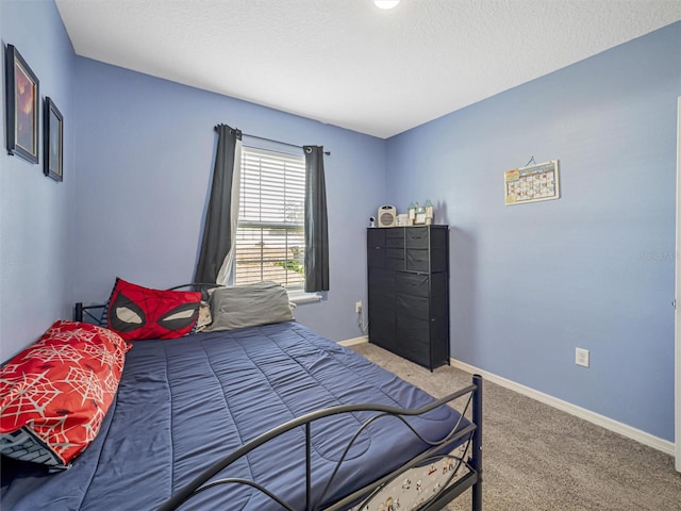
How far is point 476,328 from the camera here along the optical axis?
291cm

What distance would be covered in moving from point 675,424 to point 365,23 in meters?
2.98

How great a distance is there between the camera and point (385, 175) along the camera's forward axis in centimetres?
392

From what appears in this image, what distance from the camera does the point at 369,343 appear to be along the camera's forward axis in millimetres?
3717

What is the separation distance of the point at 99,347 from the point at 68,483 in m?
0.77

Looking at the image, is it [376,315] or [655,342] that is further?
[376,315]

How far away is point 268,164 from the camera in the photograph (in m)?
3.09

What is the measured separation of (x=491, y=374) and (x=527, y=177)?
5.90 ft

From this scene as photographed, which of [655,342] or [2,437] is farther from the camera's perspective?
[655,342]

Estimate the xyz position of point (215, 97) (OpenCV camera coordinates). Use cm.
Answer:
(-115, -146, 273)

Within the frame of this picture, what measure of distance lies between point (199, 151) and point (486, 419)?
10.4 ft

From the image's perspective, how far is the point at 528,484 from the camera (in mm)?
1554

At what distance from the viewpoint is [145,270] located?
8.04ft

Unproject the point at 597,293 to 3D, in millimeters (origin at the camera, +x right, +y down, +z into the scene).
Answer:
(1840, 270, 2125)

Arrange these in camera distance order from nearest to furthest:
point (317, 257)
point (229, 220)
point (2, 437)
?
point (2, 437), point (229, 220), point (317, 257)

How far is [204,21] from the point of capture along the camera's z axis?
6.03ft

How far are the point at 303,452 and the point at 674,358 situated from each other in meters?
2.28

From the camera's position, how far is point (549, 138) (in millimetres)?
2369

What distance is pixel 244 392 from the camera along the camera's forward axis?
139 centimetres

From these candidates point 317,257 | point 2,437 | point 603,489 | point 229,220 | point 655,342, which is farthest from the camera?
point 317,257

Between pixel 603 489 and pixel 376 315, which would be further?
pixel 376 315

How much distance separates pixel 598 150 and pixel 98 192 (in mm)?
3698

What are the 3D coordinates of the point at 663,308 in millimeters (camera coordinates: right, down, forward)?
(2010, 328, 1848)
